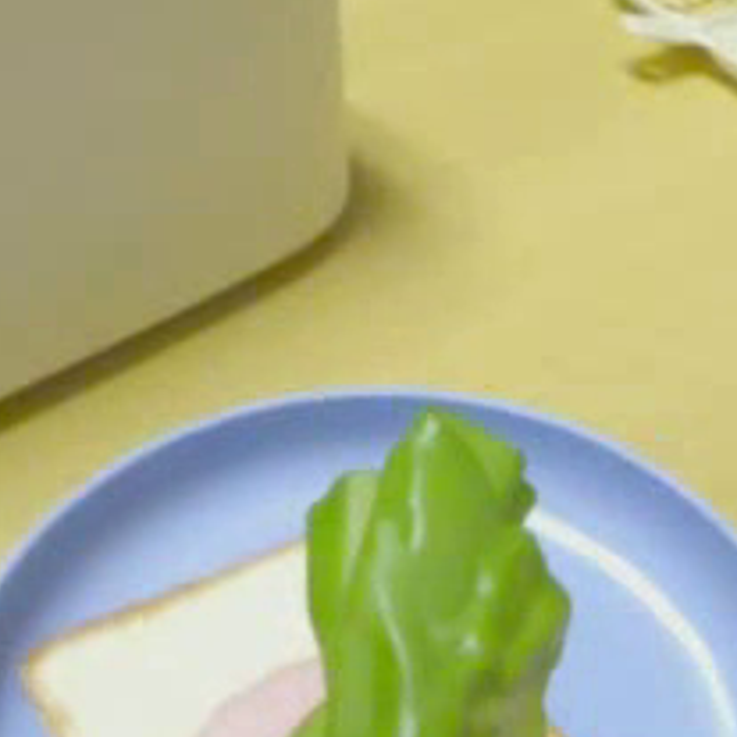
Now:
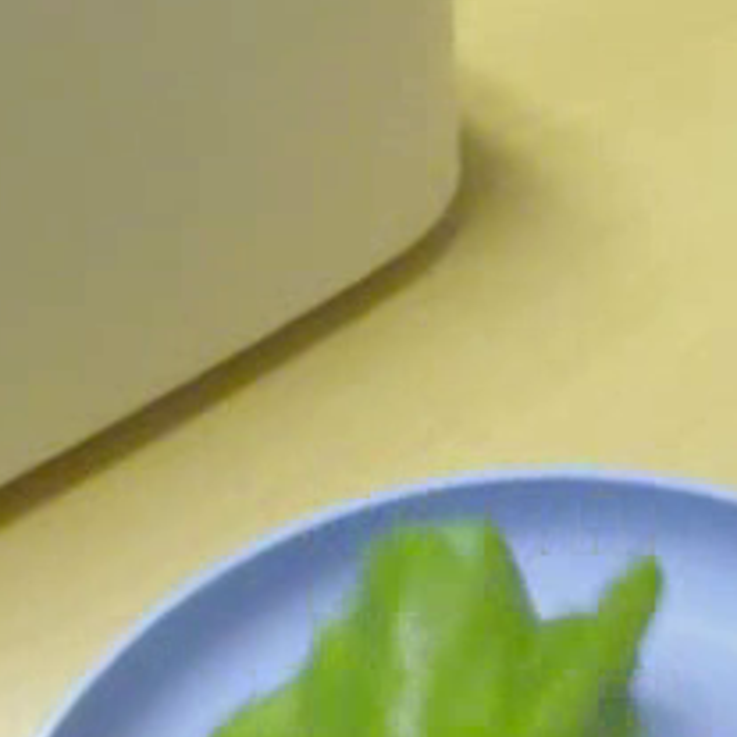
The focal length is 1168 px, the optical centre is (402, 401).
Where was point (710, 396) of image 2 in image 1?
[534, 361]
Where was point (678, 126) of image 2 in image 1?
[533, 159]
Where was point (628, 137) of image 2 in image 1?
[492, 167]
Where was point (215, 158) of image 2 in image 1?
[161, 165]
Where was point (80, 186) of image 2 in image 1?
[63, 179]
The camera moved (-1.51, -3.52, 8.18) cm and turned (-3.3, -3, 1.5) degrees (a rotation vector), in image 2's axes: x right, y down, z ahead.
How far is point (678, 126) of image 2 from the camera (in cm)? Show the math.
In image 1: (533, 159)
Lens distortion: too large to triangulate
Depth: about 33.7 cm
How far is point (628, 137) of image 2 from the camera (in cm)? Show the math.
In image 1: (492, 167)
Lens distortion: too large to triangulate
Depth: about 33.4 cm
